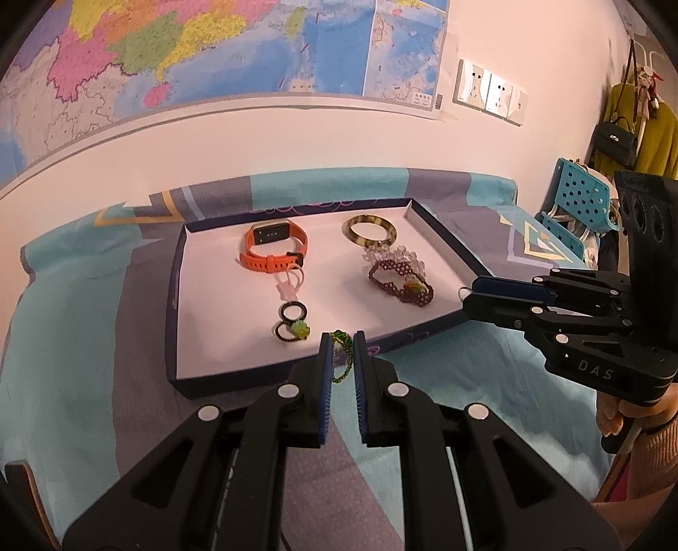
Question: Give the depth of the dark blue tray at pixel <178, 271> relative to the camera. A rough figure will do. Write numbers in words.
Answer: Eight inches

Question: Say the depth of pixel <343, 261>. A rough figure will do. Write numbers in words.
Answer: Eleven inches

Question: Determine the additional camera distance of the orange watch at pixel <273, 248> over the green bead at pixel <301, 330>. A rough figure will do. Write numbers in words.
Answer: Three inches

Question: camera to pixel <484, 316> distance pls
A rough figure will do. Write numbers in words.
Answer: Six inches

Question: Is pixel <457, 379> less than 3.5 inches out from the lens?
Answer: No

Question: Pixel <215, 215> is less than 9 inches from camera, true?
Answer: No

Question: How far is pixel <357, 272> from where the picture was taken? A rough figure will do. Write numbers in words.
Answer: Ten inches

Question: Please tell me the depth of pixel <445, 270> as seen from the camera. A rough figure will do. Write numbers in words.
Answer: Eleven inches

